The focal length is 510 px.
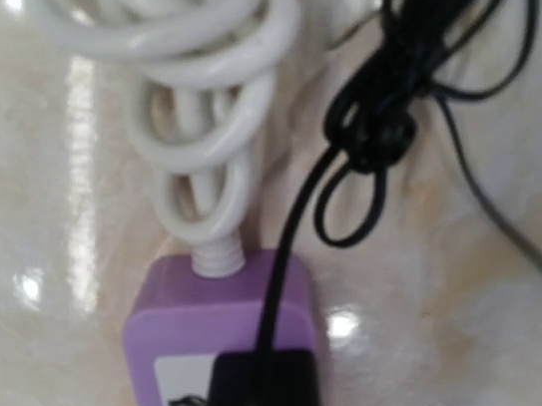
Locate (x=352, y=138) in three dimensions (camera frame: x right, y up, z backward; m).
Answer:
(0.018, 0.014, -0.110)

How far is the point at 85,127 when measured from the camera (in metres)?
0.14

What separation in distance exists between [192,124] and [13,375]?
0.394 ft

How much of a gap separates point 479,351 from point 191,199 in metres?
0.11

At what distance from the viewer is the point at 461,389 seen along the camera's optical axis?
16.4cm

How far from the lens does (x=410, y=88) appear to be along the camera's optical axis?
112mm

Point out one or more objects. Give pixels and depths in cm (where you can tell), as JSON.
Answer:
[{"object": "white coiled cord", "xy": [201, 113]}, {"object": "purple power strip", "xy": [216, 302], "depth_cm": 12.0}, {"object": "black plug", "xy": [261, 398], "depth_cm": 10.2}]

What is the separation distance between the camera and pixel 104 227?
5.74 inches

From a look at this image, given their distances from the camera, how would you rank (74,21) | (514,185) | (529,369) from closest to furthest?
(74,21), (514,185), (529,369)

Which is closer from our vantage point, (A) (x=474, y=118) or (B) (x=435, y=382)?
(A) (x=474, y=118)

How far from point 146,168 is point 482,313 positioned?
0.373 ft

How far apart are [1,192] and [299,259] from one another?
9.2 centimetres

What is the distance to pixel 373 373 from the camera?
162mm

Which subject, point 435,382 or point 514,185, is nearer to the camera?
point 514,185

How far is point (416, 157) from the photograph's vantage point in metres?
0.14

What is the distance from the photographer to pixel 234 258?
0.13 m

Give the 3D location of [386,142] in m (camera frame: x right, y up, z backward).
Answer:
(0.025, 0.013, -0.110)

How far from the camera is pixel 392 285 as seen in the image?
15.2 centimetres
